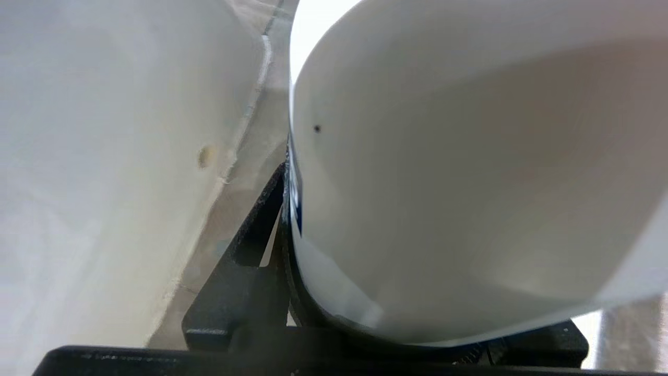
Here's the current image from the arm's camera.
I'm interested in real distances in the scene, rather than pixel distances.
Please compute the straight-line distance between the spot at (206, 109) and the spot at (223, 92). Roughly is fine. 2 centimetres
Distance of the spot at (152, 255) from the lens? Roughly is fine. 21 centimetres
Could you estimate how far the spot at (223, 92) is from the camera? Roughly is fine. 24 centimetres
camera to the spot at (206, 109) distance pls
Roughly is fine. 23 centimetres
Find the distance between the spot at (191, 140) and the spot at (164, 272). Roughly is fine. 9 centimetres
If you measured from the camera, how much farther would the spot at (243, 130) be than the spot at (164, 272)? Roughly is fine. 5 centimetres
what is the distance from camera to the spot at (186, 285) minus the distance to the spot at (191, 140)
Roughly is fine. 4 centimetres
